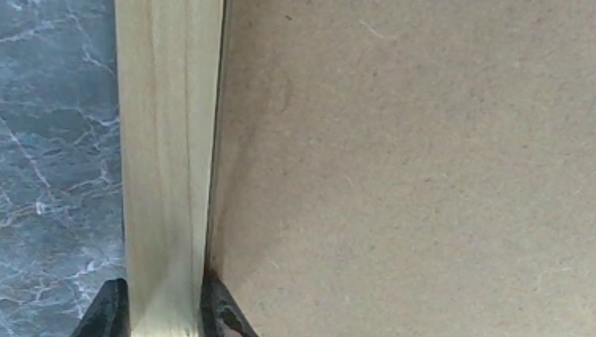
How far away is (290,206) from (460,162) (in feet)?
0.102

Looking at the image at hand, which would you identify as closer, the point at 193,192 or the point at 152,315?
the point at 193,192

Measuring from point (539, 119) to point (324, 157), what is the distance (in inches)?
1.40

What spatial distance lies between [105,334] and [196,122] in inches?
1.46

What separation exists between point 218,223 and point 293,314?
33 millimetres

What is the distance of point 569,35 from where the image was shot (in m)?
0.113

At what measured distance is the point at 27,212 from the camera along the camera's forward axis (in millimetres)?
138

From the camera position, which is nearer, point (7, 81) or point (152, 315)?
point (7, 81)

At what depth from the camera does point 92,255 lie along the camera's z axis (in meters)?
0.148

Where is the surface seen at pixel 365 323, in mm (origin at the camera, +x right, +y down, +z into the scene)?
(15, 35, 157)

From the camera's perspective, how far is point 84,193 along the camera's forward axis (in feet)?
0.446

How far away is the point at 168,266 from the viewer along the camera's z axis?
0.133 m

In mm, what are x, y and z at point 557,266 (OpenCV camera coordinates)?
(51, 20, 147)

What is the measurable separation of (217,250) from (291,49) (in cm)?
4.8

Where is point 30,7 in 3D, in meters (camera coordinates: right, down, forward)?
(-0.044, -0.027, 0.108)

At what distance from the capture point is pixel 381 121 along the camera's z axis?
120mm

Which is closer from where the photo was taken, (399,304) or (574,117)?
(574,117)

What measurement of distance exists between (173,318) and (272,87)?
0.059 m

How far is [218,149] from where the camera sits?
0.396 ft

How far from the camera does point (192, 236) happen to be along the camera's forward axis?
0.128 metres

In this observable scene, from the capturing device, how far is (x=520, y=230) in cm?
14.0
